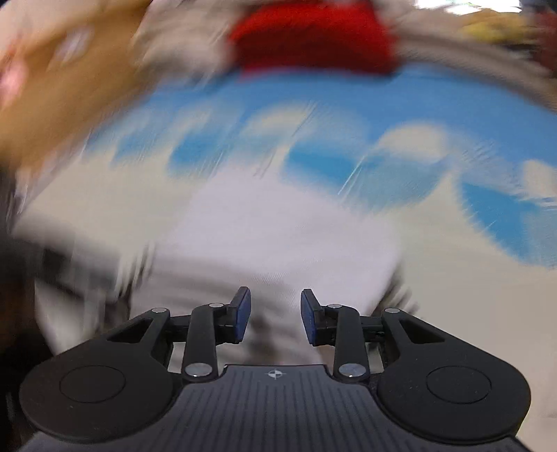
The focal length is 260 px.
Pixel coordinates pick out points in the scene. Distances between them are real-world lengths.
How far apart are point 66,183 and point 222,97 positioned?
1.812ft

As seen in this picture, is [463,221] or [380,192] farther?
[380,192]

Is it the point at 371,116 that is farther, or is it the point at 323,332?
the point at 371,116

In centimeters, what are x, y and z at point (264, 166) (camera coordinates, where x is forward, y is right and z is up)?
(41.9, -2.1, 11.2)

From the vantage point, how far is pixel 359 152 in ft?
1.328

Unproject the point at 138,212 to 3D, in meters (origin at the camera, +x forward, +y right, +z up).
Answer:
(0.406, -0.240, 0.038)

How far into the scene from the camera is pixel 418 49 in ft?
2.745

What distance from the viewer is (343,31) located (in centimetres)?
58.3

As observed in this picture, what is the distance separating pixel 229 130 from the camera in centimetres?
52.7

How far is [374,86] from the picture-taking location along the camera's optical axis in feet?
1.932

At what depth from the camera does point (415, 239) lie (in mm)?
275

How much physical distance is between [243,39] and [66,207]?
77.8cm

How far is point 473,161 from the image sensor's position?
0.345m

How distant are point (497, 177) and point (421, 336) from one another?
0.416 m

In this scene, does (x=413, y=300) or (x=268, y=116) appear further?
(x=268, y=116)

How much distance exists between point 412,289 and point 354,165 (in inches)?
8.72

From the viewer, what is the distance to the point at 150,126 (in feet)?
2.199
